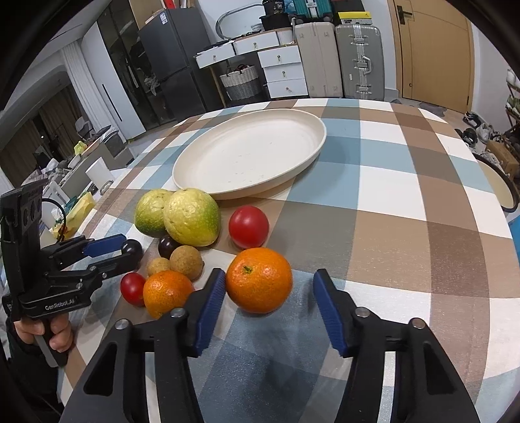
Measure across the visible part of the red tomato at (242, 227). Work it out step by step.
True size: about 2.9 cm
Edges: (228, 229), (268, 224)
Apparent size = sqrt((268 - 228)^2 + (229 - 224)^2) = 40 px
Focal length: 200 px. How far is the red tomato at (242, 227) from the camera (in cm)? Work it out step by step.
Depth = focal length * true size / apparent size = 200 * 2.9 / 40 = 14.5 cm
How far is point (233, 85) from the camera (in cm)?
145.7
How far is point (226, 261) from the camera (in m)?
0.16
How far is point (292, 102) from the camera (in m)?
0.36
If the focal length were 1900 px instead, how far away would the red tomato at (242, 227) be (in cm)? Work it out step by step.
Depth = focal length * true size / apparent size = 1900 * 2.9 / 40 = 137.8 cm
